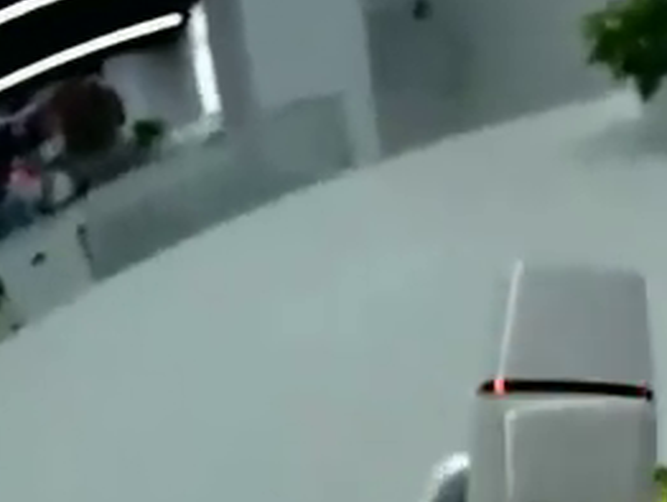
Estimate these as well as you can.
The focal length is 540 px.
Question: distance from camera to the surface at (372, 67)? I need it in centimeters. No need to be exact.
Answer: 351 centimeters.

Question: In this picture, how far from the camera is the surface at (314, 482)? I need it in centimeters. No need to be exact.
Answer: 32 centimeters.

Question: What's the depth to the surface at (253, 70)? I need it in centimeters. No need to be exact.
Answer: 255 centimeters.

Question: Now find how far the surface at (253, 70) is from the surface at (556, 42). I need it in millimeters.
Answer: 1486 millimeters.

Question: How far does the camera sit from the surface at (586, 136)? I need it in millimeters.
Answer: 1022 millimeters.

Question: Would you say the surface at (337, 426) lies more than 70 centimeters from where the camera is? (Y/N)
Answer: N.

